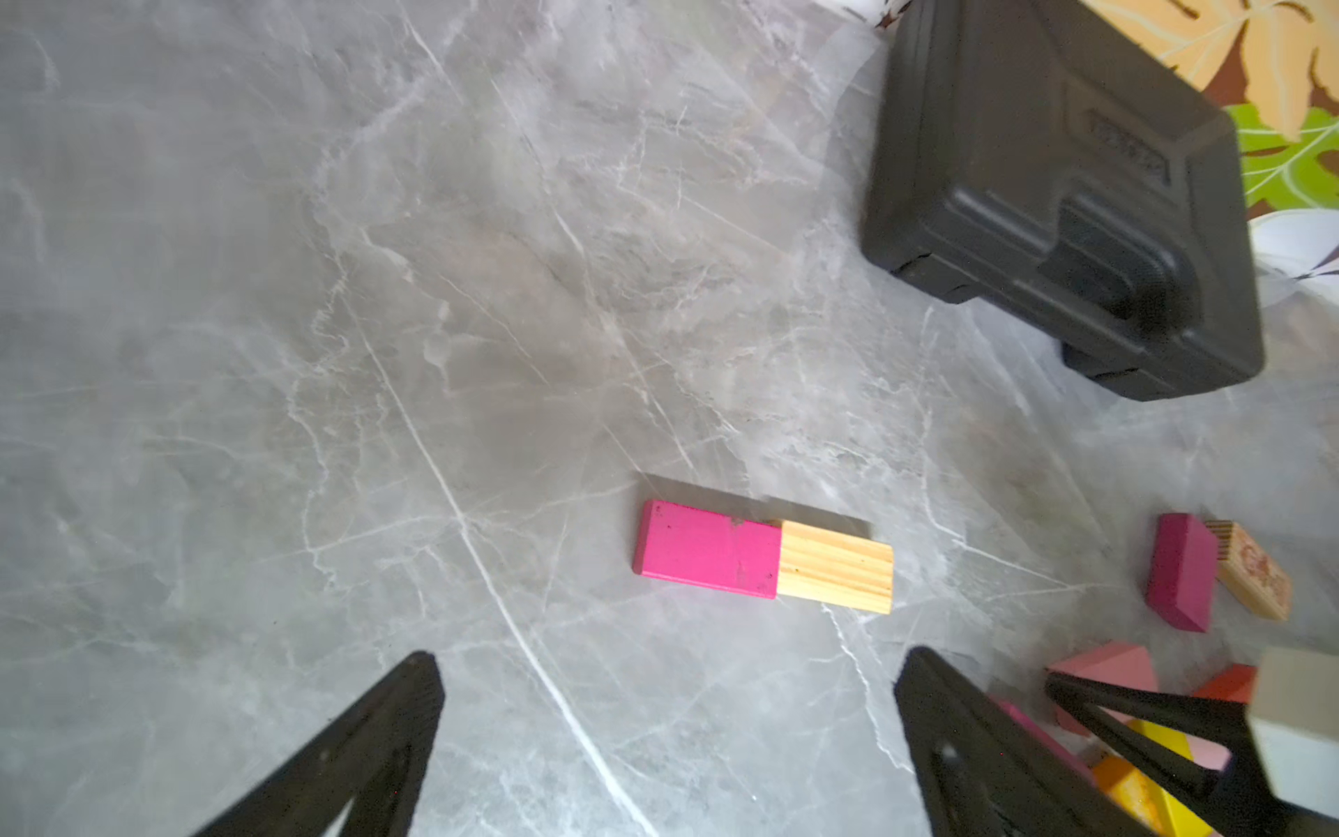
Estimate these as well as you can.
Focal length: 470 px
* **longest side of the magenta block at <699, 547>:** 6.2 centimetres
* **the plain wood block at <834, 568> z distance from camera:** 20.9 centimetres
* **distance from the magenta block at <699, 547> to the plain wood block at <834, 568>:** 6.5 centimetres
